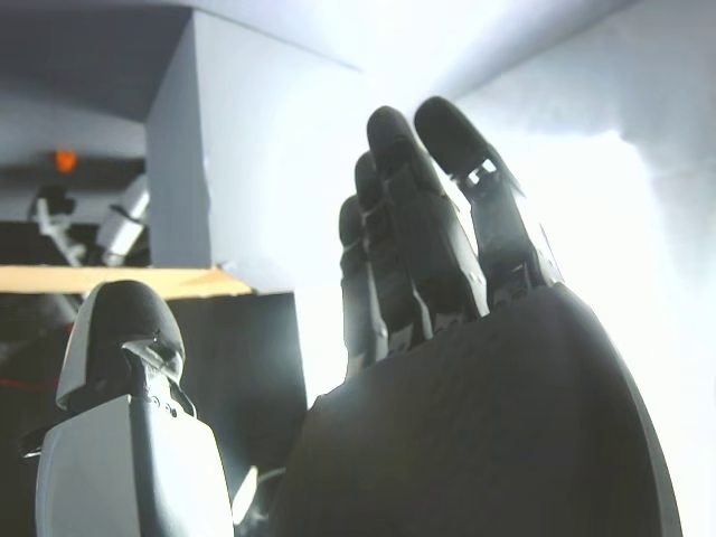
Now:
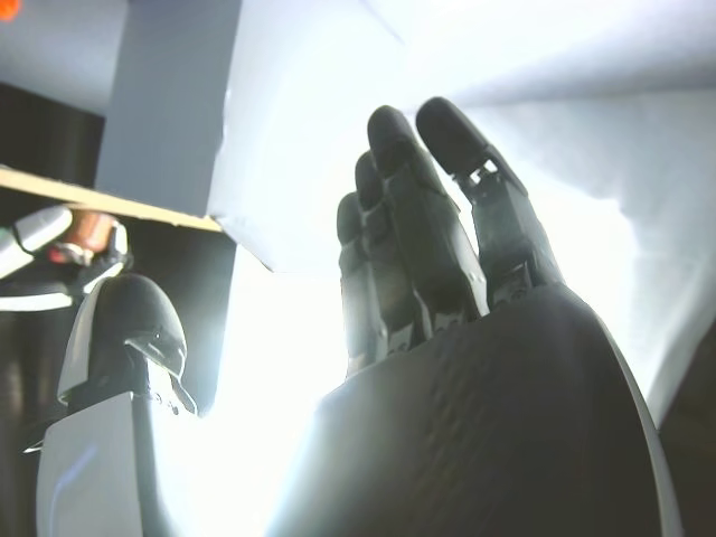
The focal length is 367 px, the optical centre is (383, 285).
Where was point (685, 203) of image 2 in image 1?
[688, 104]
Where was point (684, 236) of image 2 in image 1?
[699, 139]
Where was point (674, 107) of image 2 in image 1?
[644, 18]
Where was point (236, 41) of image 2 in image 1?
[201, 121]
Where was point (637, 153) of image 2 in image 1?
[621, 77]
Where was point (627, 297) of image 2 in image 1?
[659, 223]
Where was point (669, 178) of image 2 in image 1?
[663, 87]
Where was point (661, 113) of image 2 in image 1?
[633, 29]
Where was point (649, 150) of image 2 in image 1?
[632, 69]
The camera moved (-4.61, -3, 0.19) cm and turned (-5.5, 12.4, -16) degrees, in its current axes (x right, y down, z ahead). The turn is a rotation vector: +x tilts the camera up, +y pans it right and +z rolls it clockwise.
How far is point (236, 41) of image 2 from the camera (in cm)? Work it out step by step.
In image 1: (201, 121)
Lens distortion: small
With the camera's turn undone = (201, 121) rotated by (5.5, -12.4, 16) degrees = (146, -16)
Parallax in x = 146 − 236 = -90 px
Pixels from centre = 146 − 383 = -237 px
Depth = (focal length × move right − pixels from centre × move ahead) ÷ parallax = (367 × (-4.61) − (-237) × 0.19) ÷ (-90) = (-1691.87 − (-45.03)) ÷ (-90) = -1646.84 ÷ (-90) = 18.3 cm
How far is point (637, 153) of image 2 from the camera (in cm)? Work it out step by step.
In image 1: (621, 77)
Lens distortion: small
With the camera's turn undone = (621, 77) rotated by (5.5, -12.4, 16) degrees = (577, 117)
Parallax in x = 577 − 637 = -60 px
Pixels from centre = 577 − 383 = 194 px
Depth = (focal length × move right − pixels from centre × move ahead) ÷ parallax = (367 × (-4.61) − 194 × 0.19) ÷ (-60) = (-1691.87 − 36.86) ÷ (-60) = -1728.73 ÷ (-60) = 28.8 cm
